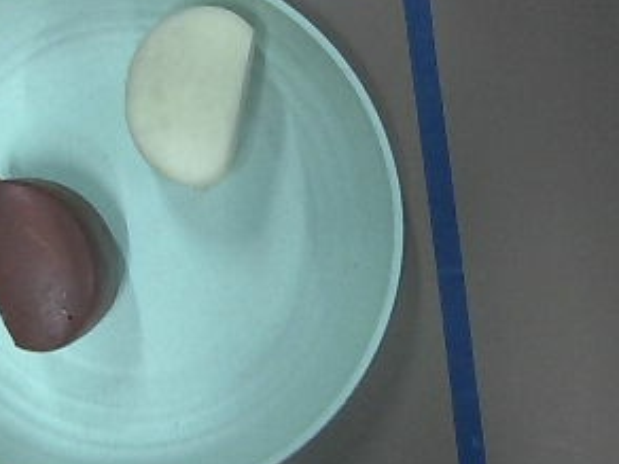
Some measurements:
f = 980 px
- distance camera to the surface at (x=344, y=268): 14.5 inches
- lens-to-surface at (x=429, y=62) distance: 15.0 inches
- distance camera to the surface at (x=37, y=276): 12.9 inches
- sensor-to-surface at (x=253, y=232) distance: 14.7 inches
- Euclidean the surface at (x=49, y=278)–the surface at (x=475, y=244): 6.3 inches
